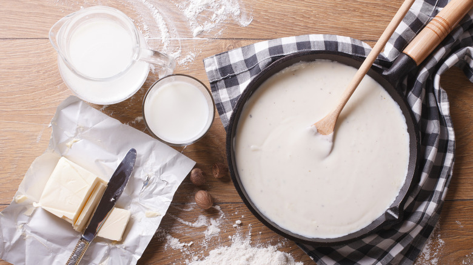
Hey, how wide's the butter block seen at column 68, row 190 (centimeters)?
approximately 7.2 cm
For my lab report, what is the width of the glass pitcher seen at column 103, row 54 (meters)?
approximately 0.157 m
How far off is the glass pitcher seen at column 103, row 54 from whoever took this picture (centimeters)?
approximately 56.5 cm
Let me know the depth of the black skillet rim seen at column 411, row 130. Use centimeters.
approximately 54.0 cm
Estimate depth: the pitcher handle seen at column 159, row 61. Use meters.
approximately 0.563 m
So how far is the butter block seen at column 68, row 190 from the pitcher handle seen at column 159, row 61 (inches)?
approximately 8.1 in
